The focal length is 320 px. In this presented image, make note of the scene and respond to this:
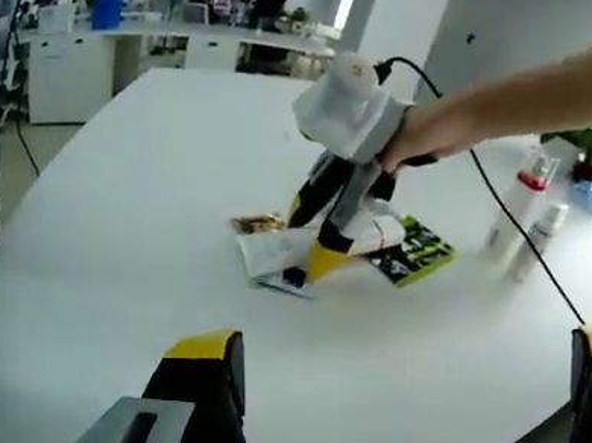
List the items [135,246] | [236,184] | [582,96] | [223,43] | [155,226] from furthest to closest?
[223,43] → [236,184] → [155,226] → [135,246] → [582,96]

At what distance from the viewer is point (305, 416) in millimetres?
205

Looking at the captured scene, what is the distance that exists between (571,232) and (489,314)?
39.7cm

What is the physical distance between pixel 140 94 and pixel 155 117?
190 mm

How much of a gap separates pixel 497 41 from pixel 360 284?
10.323 feet

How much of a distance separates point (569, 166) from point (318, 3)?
230.40 inches

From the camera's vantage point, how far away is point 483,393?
21.7cm

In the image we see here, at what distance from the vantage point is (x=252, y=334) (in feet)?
0.859

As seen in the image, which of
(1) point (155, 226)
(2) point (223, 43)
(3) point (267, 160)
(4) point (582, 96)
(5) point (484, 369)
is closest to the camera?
(4) point (582, 96)

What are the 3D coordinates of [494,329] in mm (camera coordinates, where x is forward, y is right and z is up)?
(279, 200, -122)

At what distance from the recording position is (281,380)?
0.752 ft

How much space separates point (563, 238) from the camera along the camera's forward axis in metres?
0.455

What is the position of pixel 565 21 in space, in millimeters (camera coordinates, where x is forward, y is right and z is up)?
(1510, 2024, 1646)

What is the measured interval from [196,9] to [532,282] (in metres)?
3.717

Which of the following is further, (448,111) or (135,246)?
(135,246)

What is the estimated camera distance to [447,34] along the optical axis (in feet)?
9.445

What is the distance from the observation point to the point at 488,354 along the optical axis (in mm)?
254

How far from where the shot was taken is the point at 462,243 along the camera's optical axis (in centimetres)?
40.7

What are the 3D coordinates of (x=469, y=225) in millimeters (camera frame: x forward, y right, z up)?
(453, 272, -9)

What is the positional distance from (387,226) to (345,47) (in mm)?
2868

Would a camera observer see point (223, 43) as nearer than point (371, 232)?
No

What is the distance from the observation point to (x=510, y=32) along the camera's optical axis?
6.823 ft

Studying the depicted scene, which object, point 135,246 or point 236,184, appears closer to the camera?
point 135,246
